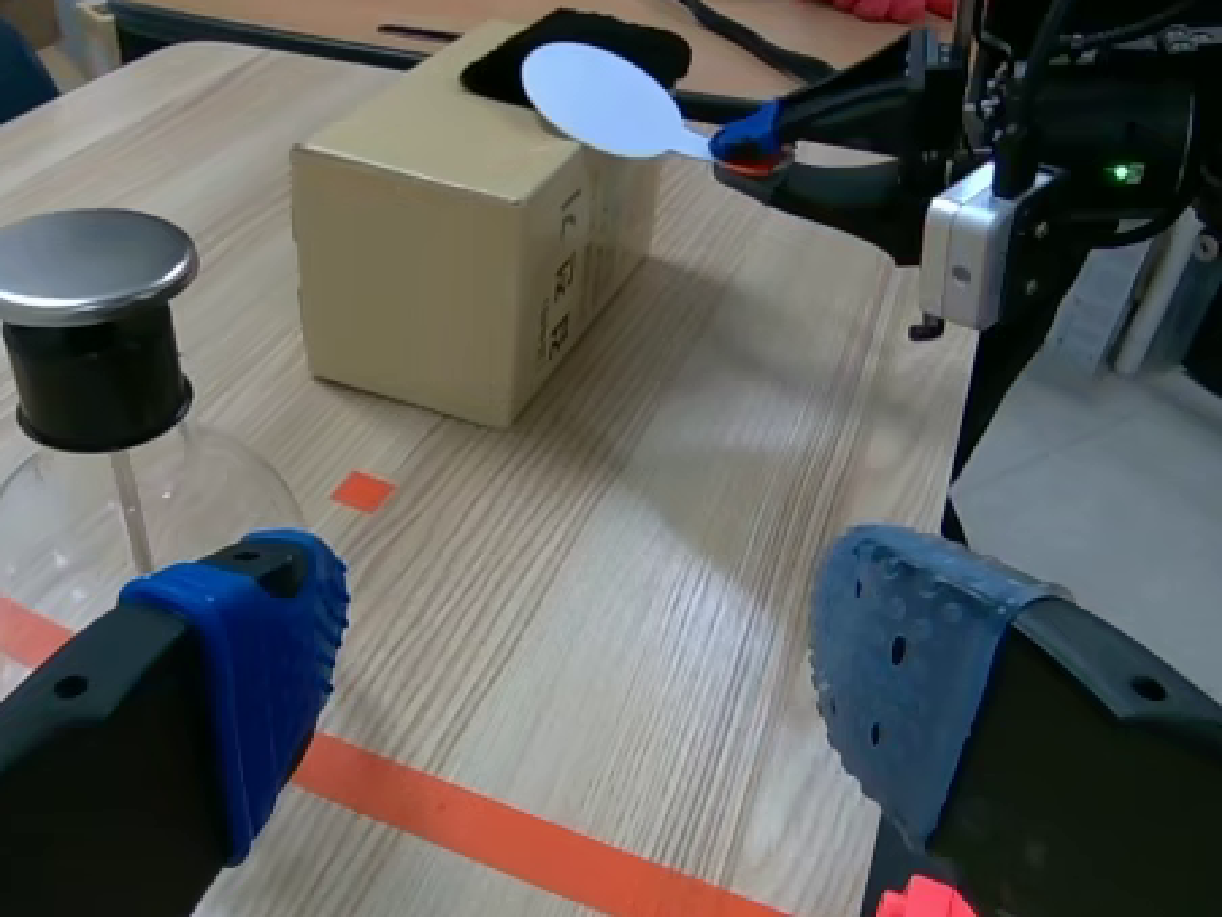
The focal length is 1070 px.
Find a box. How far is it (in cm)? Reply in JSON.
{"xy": [466, 239], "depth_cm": 39.3}
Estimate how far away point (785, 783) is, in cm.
31.3
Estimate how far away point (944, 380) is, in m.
0.471
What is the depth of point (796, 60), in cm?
74.1
